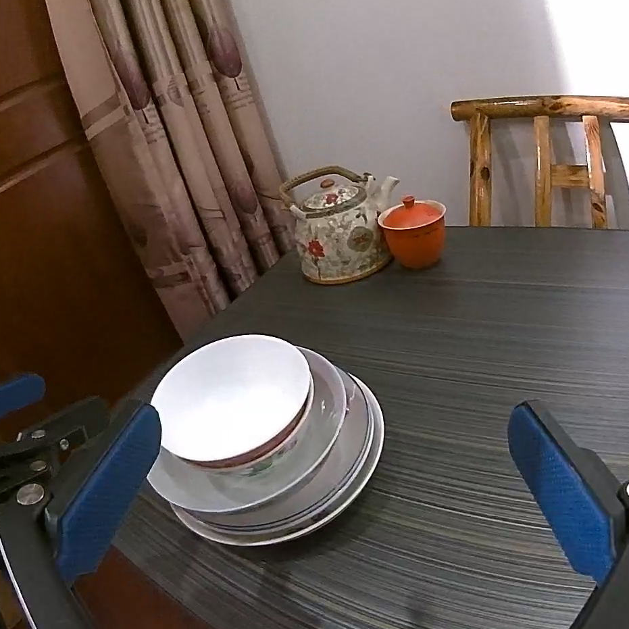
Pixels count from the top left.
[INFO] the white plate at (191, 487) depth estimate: 23.8 centimetres
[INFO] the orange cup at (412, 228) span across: 7.8 centimetres
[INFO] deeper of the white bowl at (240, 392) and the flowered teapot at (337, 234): the flowered teapot
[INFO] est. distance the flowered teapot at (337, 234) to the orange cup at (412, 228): 9.8 centimetres
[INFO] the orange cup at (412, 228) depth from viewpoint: 49.4 centimetres
